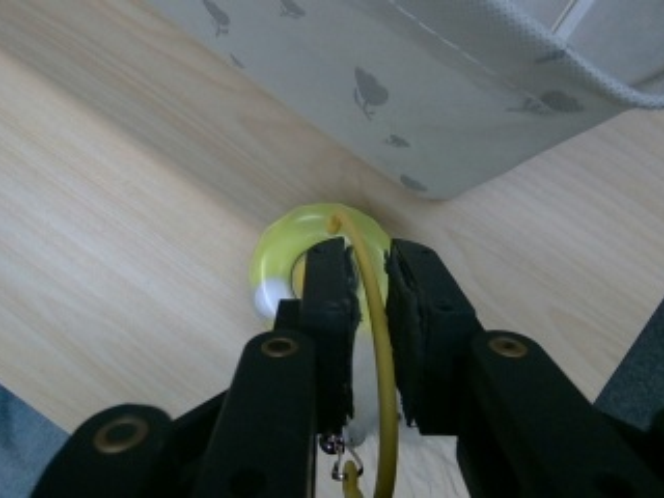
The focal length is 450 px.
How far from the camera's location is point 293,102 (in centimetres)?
27.6

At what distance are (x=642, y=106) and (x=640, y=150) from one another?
241mm

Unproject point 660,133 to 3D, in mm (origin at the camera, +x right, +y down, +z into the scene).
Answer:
(221, -77, 303)

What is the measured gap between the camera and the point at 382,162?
0.896 feet

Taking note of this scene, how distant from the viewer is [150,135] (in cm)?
30.5

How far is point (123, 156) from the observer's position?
0.30 meters

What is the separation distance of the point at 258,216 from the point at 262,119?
6.6cm

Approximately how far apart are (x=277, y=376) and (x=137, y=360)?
0.890ft

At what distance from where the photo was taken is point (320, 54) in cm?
18.9

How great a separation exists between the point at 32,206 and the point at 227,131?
14.4 centimetres

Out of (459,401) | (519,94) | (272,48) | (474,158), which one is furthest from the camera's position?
(272,48)

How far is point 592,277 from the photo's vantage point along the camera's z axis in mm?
299

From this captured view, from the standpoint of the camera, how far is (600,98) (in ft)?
0.36

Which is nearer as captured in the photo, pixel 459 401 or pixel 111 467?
pixel 111 467

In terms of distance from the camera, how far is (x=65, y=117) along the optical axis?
306 millimetres

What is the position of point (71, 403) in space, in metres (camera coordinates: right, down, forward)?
(-0.176, 0.104, 0.300)

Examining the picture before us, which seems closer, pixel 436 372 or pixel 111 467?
pixel 111 467
